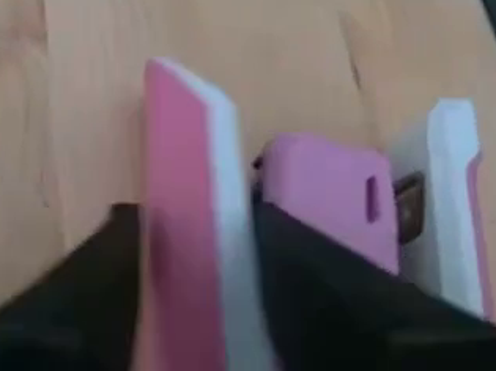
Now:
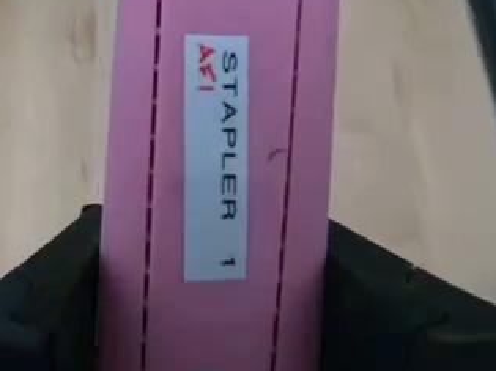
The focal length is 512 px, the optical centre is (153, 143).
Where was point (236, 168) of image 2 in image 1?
moved
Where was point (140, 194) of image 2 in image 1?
moved
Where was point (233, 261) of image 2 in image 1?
moved
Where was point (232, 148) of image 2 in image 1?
moved
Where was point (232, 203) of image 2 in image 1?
moved
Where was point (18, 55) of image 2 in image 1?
out of view
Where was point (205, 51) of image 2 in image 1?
moved
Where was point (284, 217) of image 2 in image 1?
moved
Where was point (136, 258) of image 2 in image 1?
moved
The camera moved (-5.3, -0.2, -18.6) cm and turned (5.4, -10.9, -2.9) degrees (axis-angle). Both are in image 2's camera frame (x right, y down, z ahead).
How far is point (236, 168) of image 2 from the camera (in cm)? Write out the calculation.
Same point in image 1: it moved, so can't triangulate
Depth ≈ 7.9 cm
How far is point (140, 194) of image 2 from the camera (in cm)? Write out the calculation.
Same point in image 1: it moved, so can't triangulate
Depth ≈ 7.9 cm
